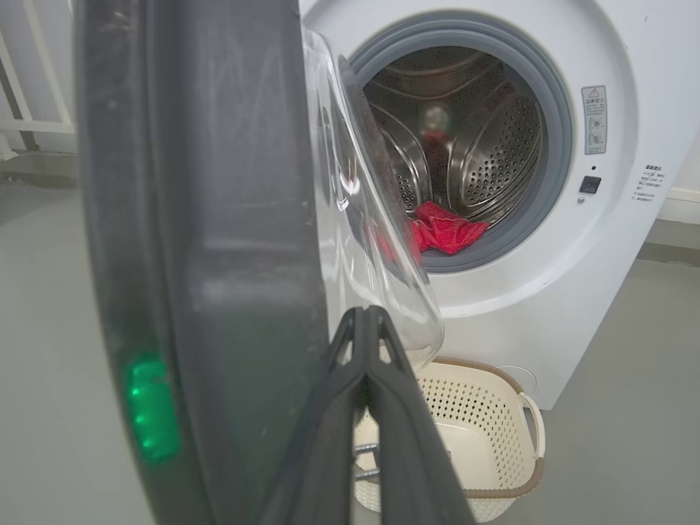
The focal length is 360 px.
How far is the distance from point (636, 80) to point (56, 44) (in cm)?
155.5

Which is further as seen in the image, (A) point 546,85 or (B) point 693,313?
(B) point 693,313

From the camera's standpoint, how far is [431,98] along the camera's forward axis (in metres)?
0.72

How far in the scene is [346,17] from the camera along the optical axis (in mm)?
391

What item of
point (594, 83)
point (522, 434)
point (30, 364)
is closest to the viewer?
point (594, 83)

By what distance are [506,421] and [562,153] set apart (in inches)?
16.87

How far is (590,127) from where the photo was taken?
1.329ft

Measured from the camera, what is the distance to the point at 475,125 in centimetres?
73.9

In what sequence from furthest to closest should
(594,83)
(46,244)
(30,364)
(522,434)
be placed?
(46,244) → (30,364) → (522,434) → (594,83)

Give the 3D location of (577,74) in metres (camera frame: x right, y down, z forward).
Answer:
(0.260, -0.216, 0.379)

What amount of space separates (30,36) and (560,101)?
1569 mm

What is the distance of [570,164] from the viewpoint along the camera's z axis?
1.430 feet

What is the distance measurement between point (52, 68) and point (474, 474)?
166.0 centimetres

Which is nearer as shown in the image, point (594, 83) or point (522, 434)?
point (594, 83)

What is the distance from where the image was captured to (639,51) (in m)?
0.34

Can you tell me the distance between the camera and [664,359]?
776 millimetres

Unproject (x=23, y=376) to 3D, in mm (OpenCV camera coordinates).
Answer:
(-660, 231, 743)

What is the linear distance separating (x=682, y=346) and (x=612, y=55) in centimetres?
83.3

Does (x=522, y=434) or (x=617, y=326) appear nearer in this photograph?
(x=522, y=434)

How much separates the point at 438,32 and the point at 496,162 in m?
0.44

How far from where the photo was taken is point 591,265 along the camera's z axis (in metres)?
0.48

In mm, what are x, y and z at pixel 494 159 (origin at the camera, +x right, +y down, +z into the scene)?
(318, -227, 762)

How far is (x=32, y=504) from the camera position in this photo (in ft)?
1.76
